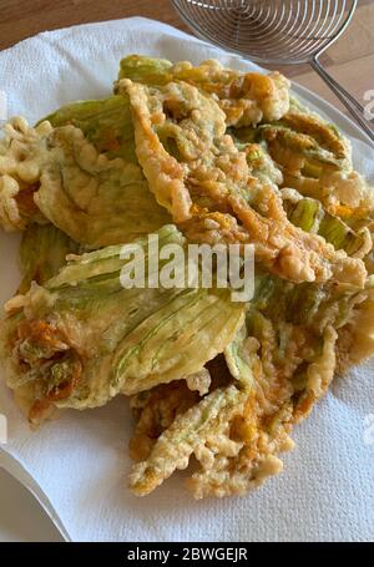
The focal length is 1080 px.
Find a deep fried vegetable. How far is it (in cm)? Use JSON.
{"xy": [221, 187], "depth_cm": 43.0}
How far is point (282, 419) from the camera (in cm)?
43.4
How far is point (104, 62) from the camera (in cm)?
53.6
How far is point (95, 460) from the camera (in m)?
0.418
